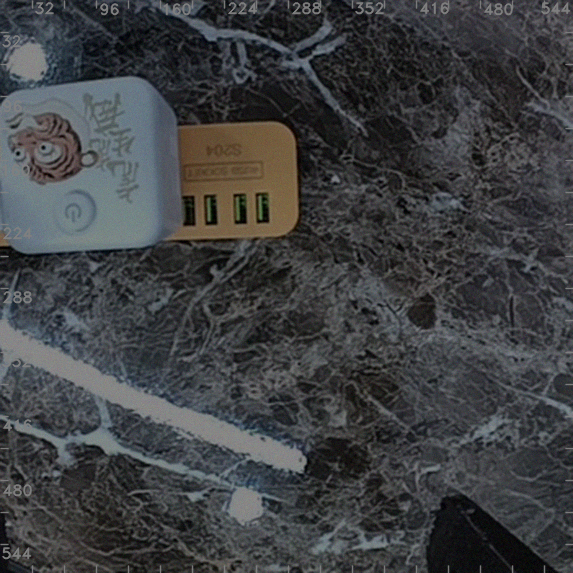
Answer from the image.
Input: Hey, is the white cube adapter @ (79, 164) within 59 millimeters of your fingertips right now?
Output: No
